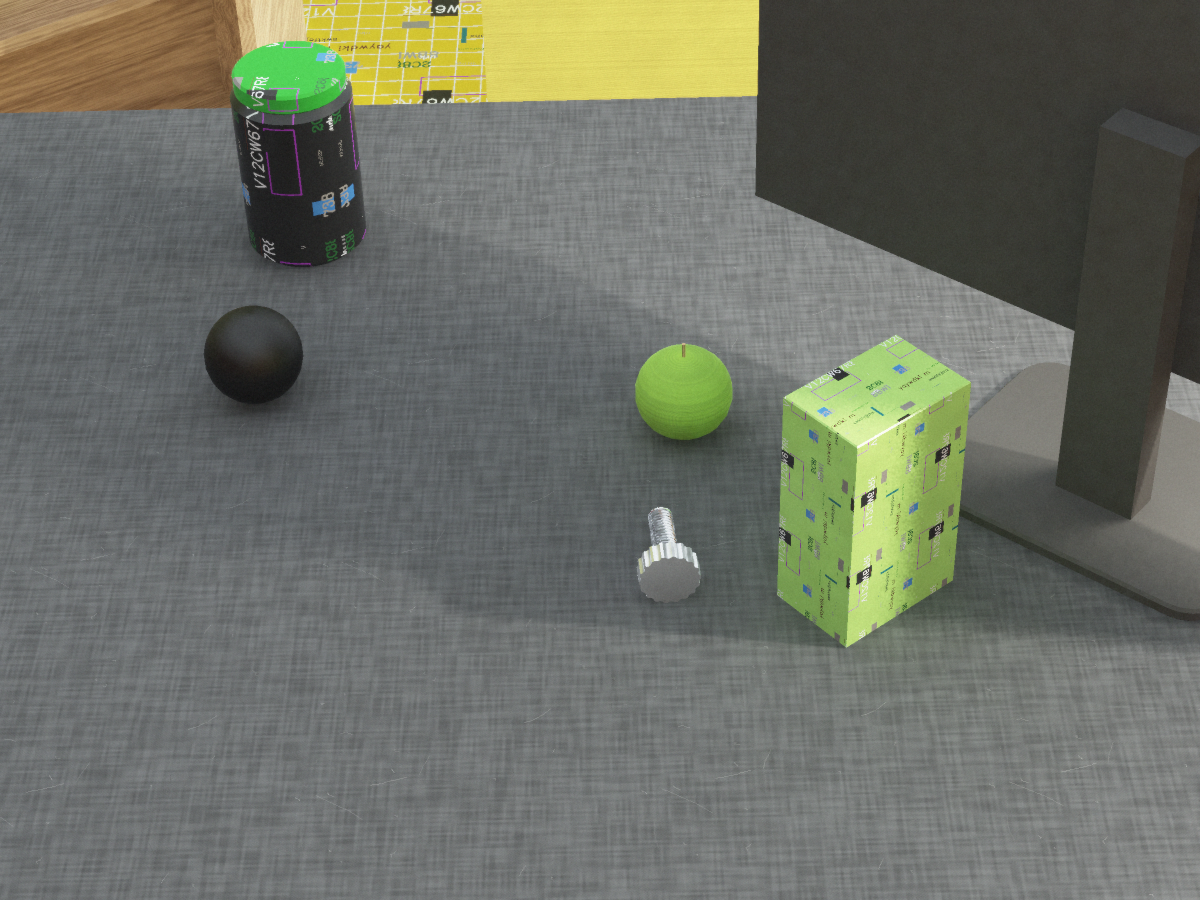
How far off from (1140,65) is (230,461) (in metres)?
0.641

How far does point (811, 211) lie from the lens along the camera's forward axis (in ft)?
5.343

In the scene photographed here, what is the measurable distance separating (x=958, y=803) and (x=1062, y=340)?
44.5 centimetres

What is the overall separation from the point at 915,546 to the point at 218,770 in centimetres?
43.2

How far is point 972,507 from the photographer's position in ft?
5.114

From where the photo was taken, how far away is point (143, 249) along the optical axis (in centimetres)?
181.9

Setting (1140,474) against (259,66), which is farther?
(259,66)

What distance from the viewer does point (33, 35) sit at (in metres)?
2.548

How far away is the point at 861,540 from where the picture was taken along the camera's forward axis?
1428 millimetres

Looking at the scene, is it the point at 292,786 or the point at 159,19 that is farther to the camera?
the point at 159,19

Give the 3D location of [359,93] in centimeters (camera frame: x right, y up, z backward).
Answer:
(-34.3, 50.8, -349.4)

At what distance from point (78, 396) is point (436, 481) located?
0.269 metres

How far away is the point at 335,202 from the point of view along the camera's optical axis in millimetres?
1766

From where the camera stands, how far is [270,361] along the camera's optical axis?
1632 millimetres

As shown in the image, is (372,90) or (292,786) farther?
(372,90)

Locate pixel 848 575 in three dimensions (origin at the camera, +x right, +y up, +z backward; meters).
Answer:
(0.146, -0.074, -1.441)

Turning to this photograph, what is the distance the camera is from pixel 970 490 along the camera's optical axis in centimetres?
157.2
